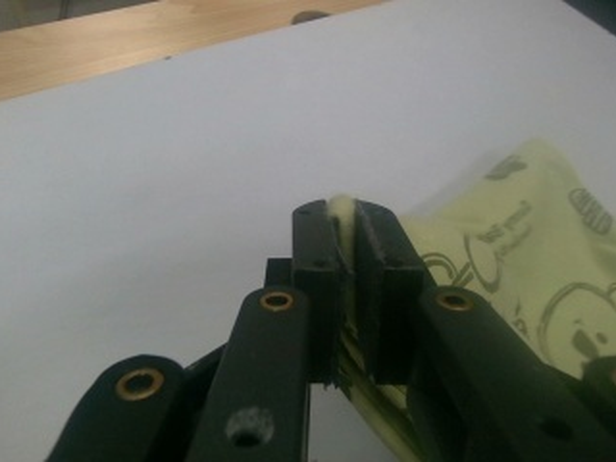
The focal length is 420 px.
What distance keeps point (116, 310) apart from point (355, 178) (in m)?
0.151

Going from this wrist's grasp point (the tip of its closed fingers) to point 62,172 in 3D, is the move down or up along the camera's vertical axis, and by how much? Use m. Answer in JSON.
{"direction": "up", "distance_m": 0.034}

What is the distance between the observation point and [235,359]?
61 millimetres

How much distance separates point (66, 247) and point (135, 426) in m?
0.179

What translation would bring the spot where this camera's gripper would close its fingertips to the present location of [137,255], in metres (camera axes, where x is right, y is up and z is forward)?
(-0.091, -0.010, 0.093)

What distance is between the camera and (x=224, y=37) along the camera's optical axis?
0.346 metres

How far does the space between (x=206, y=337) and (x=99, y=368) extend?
0.151 ft

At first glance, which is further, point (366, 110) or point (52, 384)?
point (366, 110)

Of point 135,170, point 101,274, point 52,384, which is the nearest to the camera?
point 52,384

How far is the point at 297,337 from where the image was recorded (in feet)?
0.217

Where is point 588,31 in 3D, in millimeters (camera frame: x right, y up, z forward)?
(268, 191, 404)

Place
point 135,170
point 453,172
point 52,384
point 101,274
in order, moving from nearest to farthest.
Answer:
point 52,384
point 101,274
point 135,170
point 453,172

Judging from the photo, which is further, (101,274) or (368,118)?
(368,118)

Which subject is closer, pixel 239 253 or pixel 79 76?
pixel 239 253

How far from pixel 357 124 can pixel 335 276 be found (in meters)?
0.218

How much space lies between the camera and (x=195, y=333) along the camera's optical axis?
188 millimetres

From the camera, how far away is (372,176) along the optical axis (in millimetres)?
258

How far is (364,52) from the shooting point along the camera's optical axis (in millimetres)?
331

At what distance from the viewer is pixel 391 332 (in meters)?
0.083

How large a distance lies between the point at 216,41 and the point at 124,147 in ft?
0.499

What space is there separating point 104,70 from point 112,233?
160 mm

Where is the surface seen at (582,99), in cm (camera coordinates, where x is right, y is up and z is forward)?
(22.2, 10.7, 34.2)

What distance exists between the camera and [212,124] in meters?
0.262

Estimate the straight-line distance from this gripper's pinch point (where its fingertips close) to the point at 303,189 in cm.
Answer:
13.5

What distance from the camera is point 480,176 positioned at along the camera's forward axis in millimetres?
274

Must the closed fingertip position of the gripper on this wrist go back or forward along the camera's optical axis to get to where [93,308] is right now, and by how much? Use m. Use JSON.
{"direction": "forward", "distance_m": 0.075}

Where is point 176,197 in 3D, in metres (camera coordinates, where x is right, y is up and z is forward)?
(-0.072, 0.018, 0.227)
